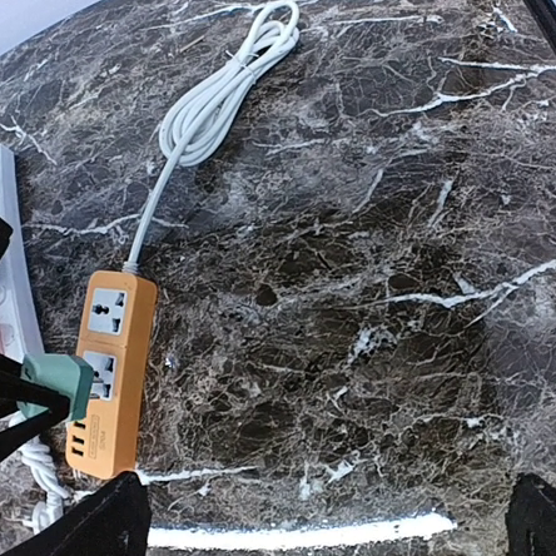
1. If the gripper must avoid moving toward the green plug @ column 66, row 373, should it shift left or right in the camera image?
right
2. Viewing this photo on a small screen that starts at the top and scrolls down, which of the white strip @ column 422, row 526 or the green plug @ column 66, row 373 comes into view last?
the white strip
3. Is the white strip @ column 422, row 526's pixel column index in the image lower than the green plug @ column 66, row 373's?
no
